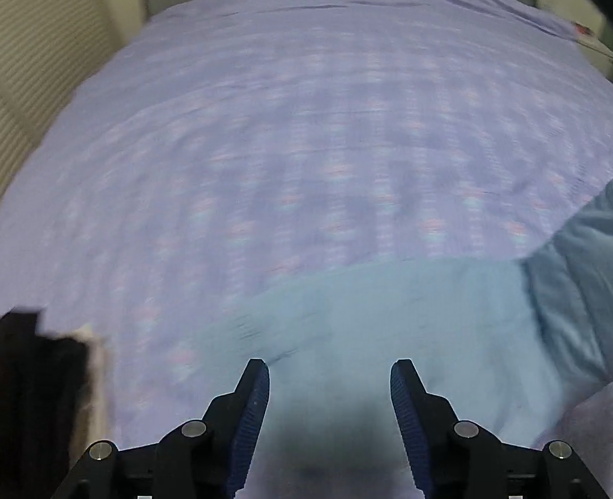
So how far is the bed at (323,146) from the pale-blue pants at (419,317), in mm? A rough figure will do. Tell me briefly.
~249mm

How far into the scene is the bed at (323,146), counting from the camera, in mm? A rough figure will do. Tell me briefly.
The depth is 406mm.

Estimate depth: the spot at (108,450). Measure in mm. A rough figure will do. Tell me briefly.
Its depth is about 61mm.

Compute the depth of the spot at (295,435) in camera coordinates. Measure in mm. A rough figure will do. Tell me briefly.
225mm, roughly.

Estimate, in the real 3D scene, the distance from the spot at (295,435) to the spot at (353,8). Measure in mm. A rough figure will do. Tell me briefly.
Approximately 1003mm.

